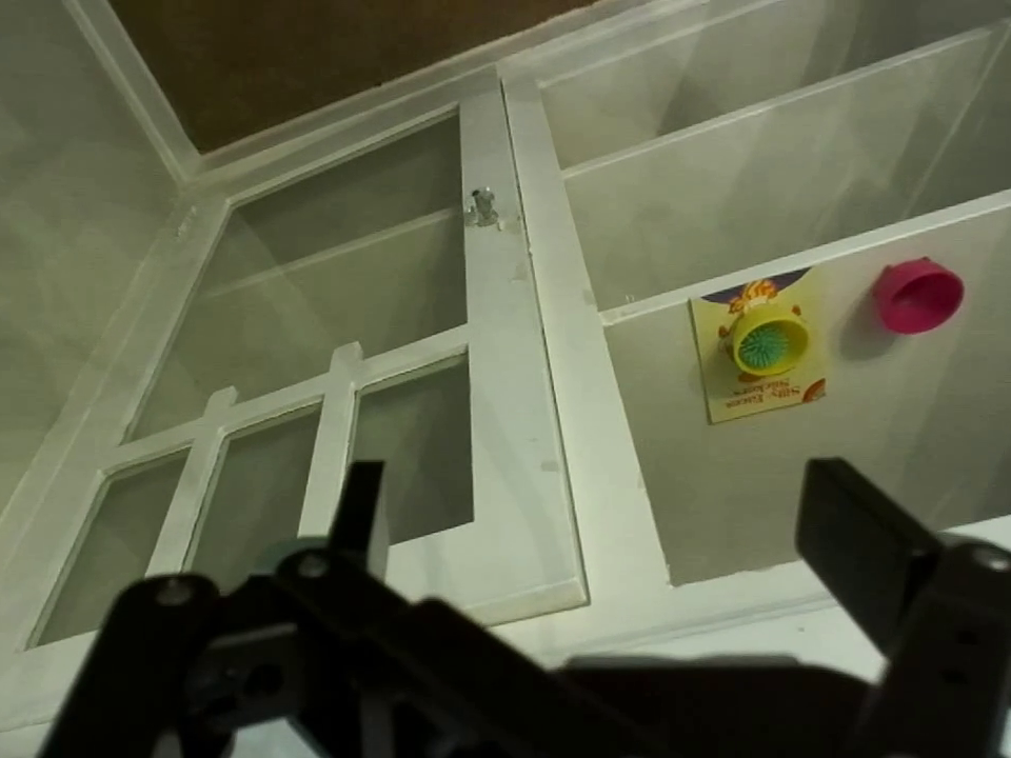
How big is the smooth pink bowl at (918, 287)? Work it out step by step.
Real size ≈ 5.9 cm
Edge pixels: (909, 261), (930, 330)
Apparent size = √((930 - 909)² + (330 - 261)²) = 72 px
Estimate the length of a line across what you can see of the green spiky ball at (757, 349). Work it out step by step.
Real size ≈ 4.0 cm
Edge pixels: (739, 359), (786, 335)
Apparent size = √((786 - 739)² + (359 - 335)²) = 53 px
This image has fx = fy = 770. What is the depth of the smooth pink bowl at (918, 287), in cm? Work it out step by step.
Depth = focal length × real size / apparent size = 770 × 5.9 / 72 = 63.1 cm
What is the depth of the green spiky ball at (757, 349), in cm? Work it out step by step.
Depth = focal length × real size / apparent size = 770 × 4.0 / 53 = 58.1 cm
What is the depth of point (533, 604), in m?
0.43
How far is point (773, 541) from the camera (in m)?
0.83
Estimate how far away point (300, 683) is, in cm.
11.6
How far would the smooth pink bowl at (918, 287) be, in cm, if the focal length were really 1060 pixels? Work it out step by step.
Depth = focal length × real size / apparent size = 1060 × 5.9 / 72 = 86.9 cm
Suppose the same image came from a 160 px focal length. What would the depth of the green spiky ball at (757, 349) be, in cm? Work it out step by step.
Depth = focal length × real size / apparent size = 160 × 4.0 / 53 = 12.1 cm
